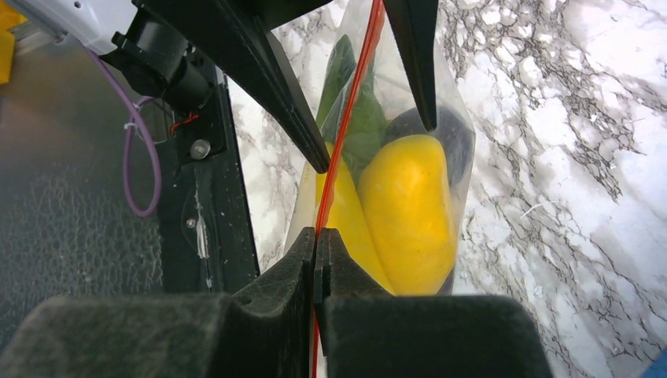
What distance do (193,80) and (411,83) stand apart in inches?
15.14

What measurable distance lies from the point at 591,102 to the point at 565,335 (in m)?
0.242

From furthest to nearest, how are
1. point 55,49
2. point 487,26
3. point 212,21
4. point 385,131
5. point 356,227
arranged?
point 55,49
point 487,26
point 385,131
point 356,227
point 212,21

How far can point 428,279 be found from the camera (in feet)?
0.676

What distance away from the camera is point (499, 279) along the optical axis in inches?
13.14

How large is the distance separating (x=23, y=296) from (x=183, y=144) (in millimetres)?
305

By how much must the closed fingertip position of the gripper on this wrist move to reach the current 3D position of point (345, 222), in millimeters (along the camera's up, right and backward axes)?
(2, 12, -32)

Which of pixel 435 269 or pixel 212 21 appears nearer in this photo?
pixel 212 21

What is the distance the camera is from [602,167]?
34.1 cm

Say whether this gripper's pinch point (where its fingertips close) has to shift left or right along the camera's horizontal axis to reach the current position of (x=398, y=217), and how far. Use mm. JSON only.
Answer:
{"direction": "right", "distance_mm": 42}

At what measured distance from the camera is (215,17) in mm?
111

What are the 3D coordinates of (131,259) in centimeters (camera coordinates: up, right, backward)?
(-8.9, -26.7, -44.2)

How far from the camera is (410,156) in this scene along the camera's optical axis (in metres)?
0.192

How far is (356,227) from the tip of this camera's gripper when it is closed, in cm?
4.2

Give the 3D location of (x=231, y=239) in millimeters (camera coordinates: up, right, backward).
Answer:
(-59, -128, -417)

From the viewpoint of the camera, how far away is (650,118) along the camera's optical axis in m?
0.343

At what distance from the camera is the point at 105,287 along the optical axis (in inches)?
17.27

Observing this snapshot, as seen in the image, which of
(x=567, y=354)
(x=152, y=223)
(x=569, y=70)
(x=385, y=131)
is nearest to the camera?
(x=385, y=131)

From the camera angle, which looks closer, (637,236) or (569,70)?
(637,236)

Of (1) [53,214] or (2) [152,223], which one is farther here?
(1) [53,214]

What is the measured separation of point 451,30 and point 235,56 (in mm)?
388

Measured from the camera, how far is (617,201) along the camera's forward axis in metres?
0.328

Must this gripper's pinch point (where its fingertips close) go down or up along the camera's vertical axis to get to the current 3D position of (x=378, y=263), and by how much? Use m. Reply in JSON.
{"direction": "down", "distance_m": 0.024}

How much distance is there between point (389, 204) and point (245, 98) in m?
0.352

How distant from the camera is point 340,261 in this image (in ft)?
0.332

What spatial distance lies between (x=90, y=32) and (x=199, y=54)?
17.2 cm

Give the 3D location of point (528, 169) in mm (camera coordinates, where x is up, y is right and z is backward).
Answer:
(23, 203, -357)
